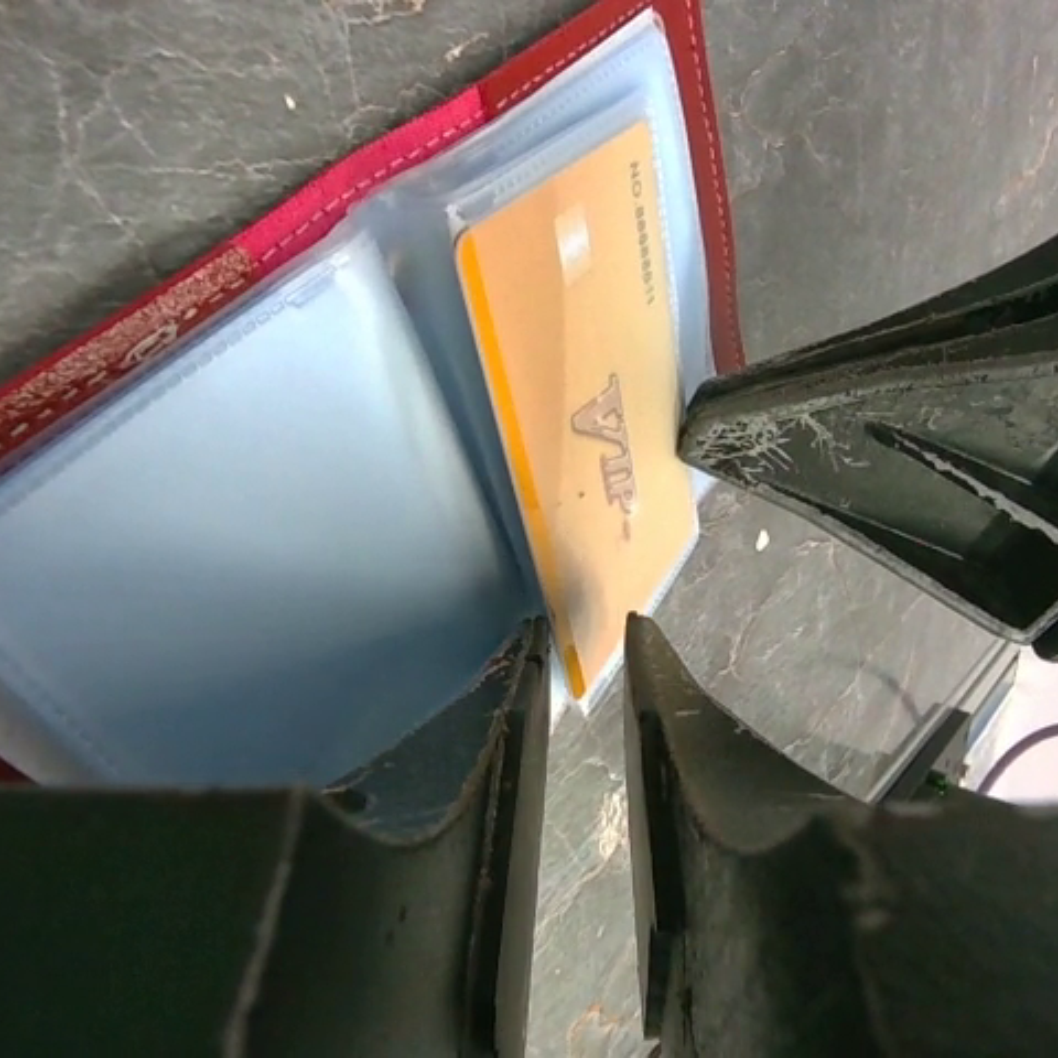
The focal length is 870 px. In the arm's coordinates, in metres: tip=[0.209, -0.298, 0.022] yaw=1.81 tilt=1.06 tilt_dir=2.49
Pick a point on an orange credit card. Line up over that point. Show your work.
Orange credit card: at (565, 276)
Spot straight below the gripper: (511, 624)
Gap right in the image ≈ -0.003 m
Gap up in the image ≈ 0.061 m
Image right, in the arm's axes = (cos(yaw), sin(yaw)) = (cos(1.81), sin(1.81)) = (-0.237, 0.972)
Image up, in the arm's axes = (-sin(yaw), cos(yaw)) = (-0.972, -0.237)
Move = gap right × image right + gap up × image up = -0.003 × (-0.237, 0.972) + 0.061 × (-0.972, -0.237) = (-0.059, -0.017) m
New position = tip + move = (0.209, -0.298) + (-0.059, -0.017) = (0.150, -0.315) m
Distance to move = √((-0.059)² + (-0.017)²) = 0.061 m
Already lined up (within 0.02 m)? 0.061 ≥ 0.02, so no
